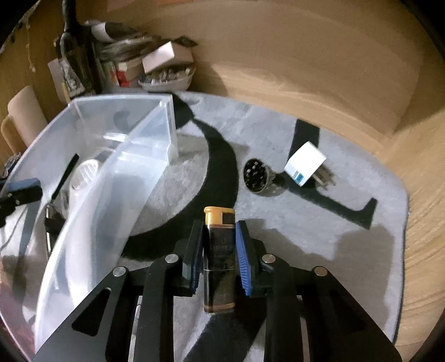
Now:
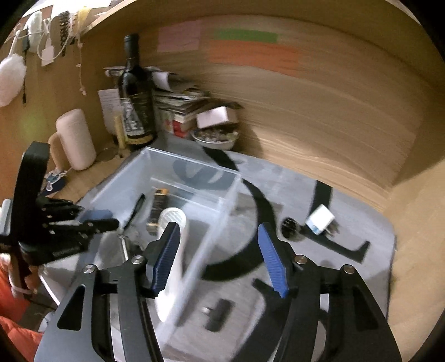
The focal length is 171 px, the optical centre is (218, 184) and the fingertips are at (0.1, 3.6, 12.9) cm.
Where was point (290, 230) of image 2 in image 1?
[260, 179]
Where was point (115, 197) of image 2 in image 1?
[41, 163]
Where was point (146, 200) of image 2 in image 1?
[78, 160]
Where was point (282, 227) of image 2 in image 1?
[247, 175]
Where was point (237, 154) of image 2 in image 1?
[190, 93]
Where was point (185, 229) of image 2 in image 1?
[104, 187]
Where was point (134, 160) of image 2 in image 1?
[59, 116]
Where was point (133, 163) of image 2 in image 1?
[58, 120]
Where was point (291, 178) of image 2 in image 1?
[262, 115]
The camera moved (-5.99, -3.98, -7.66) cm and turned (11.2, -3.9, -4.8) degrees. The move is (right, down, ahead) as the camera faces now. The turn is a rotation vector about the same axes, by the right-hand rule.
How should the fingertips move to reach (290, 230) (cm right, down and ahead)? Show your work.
Match in image 1: (260, 179)
Lens distortion: too large to triangulate
Depth by eye: about 23.5 cm
Right of the camera: about 10.9 cm
Down from the camera: about 6.9 cm
From the fingertips = (right, down, depth) - fingertips = (10.9, 6.9, 23.5) - (0.1, 3.6, 12.9) = (10.8, 3.3, 10.6) cm
Between the fingers? no
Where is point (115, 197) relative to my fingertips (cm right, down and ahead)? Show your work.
Match in image 1: (41, 163)
Lens distortion: too large to triangulate
Depth by eye: about 21.6 cm
Right of the camera: about -15.0 cm
Down from the camera: about 1.9 cm
From the fingertips = (right, down, depth) - fingertips = (-15.0, 1.9, 21.6) - (0.1, 3.6, 12.9) = (-15.1, -1.7, 8.7) cm
Between the fingers? no
